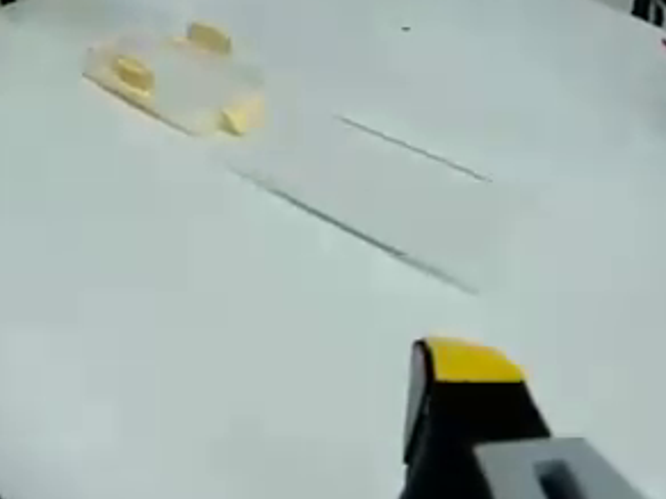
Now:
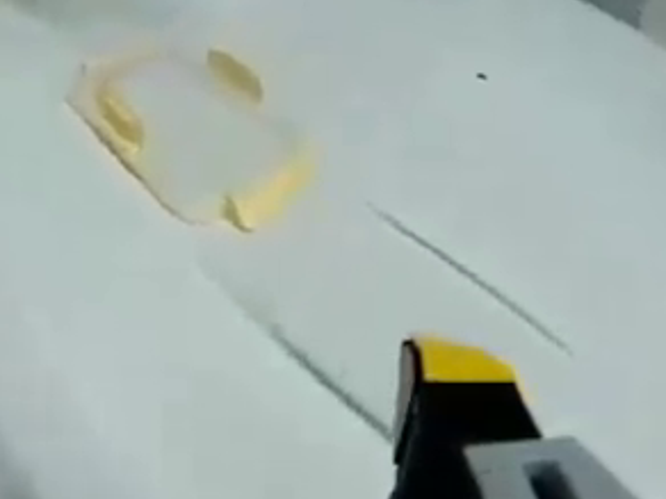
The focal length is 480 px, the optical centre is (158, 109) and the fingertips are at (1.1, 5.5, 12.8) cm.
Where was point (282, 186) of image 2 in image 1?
[258, 104]
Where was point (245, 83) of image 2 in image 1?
[217, 44]
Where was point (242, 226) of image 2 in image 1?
[236, 132]
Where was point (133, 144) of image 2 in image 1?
[144, 90]
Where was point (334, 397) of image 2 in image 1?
[323, 221]
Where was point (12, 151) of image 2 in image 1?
[48, 109]
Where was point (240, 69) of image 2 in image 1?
[215, 35]
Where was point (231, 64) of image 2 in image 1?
[207, 32]
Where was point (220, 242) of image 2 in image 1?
[219, 144]
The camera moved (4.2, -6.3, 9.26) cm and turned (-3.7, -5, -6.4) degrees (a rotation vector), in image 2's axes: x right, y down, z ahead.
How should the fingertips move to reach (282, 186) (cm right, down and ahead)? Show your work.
In image 1: (258, 104)
Lens distortion: small
Corrected for the turn = (258, 104) rotated by (3.7, 5, 6.4) degrees = (304, 86)
Parallax in y = 86 - 186 = -100 px
Pixels from centre = 86 - 109 = -23 px
Depth = (focal length * move down - pixels from centre * move ahead) / parallax = (480 * (-6.3) - (-23) * 9.26) / (-100) = (-3024 - (-212.98)) / (-100) = -2811.02 / (-100) = 28.1 cm
Right of the camera: about 7.5 cm
Down from the camera: about 4.7 cm
From the fingertips = (right, down, depth) - fingertips = (7.5, 4.7, 28.1) - (1.1, 5.5, 12.8) = (6.4, -0.8, 15.3) cm
Would closing now pinch that exact spot? no
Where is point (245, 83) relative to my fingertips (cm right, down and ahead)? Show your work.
In image 1: (217, 44)
Lens distortion: small
Corrected for the turn = (217, 44) rotated by (3.7, 5, 6.4) degrees = (270, 20)
Parallax in y = 20 - 83 = -63 px
Pixels from centre = 20 - 109 = -89 px
Depth = (focal length * move down - pixels from centre * move ahead) / parallax = (480 * (-6.3) - (-89) * 9.26) / (-63) = (-3024 - (-824.14)) / (-63) = -2199.86 / (-63) = 34.9 cm
Right of the camera = (x - centre x) * depth / focal length = (245 - 158) * 34.9 / 480 = 6.3 cm
Down from the camera = (y - centre y) * depth / focal length = (83 - 109) * 34.9 / 480 = -1.9 cm
From the fingertips = (right, down, depth) - fingertips = (6.3, -1.9, 34.9) - (1.1, 5.5, 12.8) = (5.2, -7.4, 22.1) cm
Would closing now pinch that exact spot? no
